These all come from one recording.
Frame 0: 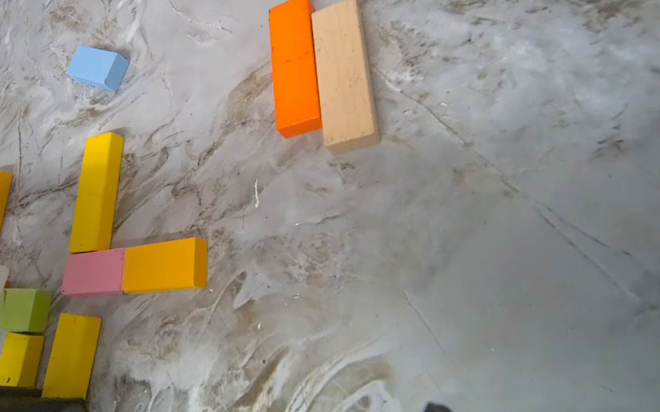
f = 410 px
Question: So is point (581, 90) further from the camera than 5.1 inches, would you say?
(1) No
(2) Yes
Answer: (2) Yes

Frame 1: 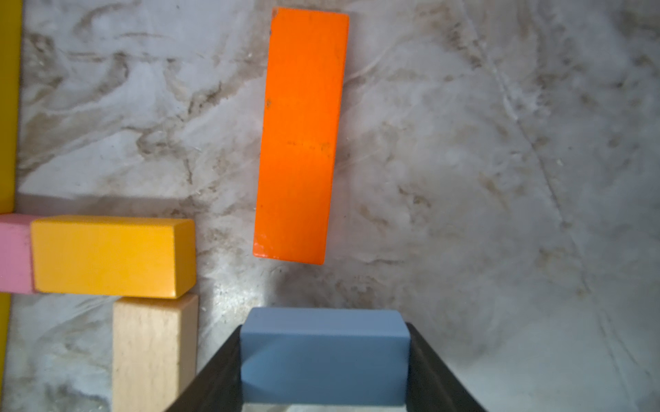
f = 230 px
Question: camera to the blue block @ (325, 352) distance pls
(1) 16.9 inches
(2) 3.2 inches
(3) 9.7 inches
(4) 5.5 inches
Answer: (2) 3.2 inches

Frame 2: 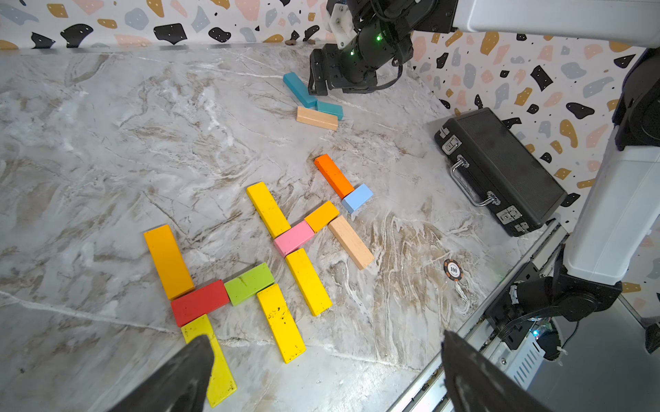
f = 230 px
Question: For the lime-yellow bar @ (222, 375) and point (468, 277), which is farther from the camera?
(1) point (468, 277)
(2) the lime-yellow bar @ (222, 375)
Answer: (1) point (468, 277)

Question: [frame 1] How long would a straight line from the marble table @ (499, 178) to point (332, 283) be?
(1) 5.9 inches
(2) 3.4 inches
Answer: (2) 3.4 inches

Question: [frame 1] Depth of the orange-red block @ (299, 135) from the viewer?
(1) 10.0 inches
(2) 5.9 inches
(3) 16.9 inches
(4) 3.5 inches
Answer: (4) 3.5 inches

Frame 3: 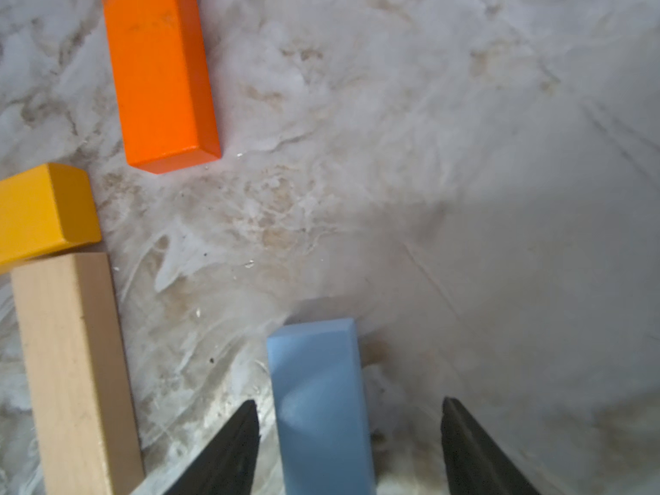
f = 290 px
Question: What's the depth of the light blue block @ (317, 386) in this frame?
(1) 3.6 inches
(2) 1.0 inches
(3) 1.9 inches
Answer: (1) 3.6 inches

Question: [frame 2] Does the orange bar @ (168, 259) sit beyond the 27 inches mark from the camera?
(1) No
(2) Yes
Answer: (1) No

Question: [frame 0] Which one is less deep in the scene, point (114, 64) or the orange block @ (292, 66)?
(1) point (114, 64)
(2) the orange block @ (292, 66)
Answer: (2) the orange block @ (292, 66)

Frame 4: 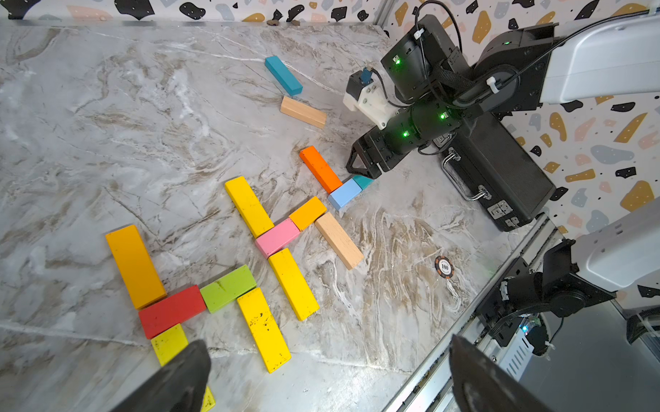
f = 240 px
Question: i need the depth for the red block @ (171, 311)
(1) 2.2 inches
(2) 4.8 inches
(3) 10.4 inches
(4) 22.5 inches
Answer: (3) 10.4 inches

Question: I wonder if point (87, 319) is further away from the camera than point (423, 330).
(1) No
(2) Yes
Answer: (1) No

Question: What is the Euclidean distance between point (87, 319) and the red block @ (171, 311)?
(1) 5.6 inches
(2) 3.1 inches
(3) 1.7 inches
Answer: (2) 3.1 inches

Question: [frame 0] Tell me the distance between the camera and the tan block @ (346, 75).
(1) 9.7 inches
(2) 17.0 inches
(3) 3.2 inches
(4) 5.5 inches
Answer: (1) 9.7 inches

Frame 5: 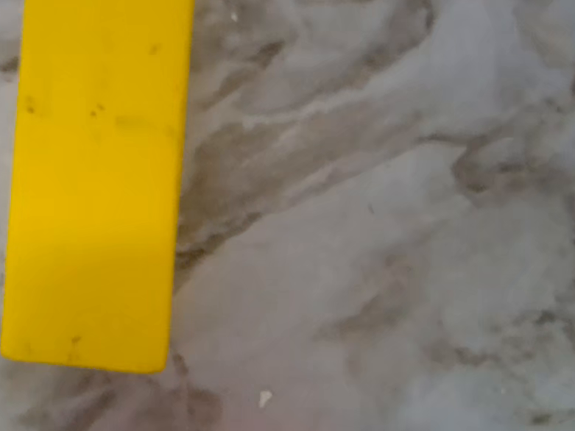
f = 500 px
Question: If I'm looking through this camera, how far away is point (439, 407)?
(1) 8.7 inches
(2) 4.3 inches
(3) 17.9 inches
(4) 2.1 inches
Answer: (2) 4.3 inches

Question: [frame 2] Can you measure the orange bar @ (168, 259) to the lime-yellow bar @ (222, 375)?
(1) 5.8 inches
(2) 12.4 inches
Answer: (1) 5.8 inches

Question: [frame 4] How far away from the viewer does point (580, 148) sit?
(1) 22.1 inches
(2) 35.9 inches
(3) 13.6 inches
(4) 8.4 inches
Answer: (1) 22.1 inches

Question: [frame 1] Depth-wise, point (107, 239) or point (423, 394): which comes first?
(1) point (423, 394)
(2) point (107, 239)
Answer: (1) point (423, 394)

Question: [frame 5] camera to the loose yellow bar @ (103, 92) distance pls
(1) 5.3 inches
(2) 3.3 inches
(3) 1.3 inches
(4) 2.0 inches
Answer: (2) 3.3 inches

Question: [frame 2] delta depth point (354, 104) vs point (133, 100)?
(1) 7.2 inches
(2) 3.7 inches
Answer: (1) 7.2 inches

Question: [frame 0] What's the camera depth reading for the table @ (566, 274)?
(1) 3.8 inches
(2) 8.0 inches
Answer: (2) 8.0 inches

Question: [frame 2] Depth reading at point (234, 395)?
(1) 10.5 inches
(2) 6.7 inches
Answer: (1) 10.5 inches

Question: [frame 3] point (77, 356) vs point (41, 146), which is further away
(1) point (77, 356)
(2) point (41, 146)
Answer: (2) point (41, 146)

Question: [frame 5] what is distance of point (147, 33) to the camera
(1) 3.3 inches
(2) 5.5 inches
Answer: (1) 3.3 inches

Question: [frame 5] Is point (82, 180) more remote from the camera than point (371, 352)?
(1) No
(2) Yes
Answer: (1) No

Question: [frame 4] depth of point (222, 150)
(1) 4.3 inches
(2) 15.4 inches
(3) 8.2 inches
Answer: (2) 15.4 inches

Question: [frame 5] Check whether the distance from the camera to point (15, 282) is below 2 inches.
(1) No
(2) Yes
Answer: (1) No

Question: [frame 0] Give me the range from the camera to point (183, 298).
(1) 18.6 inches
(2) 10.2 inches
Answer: (2) 10.2 inches

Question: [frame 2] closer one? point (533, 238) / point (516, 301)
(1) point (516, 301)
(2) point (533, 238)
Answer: (1) point (516, 301)

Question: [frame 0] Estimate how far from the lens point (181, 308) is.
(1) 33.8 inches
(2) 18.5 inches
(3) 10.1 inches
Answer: (3) 10.1 inches

